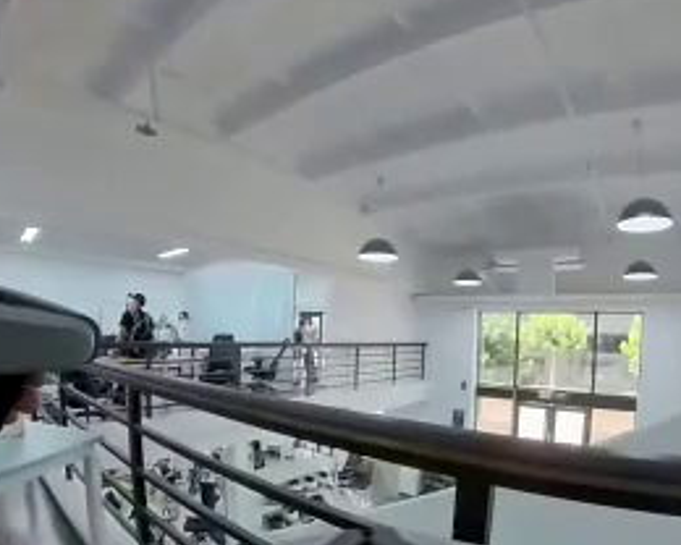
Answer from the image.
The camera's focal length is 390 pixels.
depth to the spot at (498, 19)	274 centimetres
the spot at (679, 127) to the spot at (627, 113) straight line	77 centimetres
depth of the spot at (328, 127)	484 centimetres
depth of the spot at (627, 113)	350 centimetres
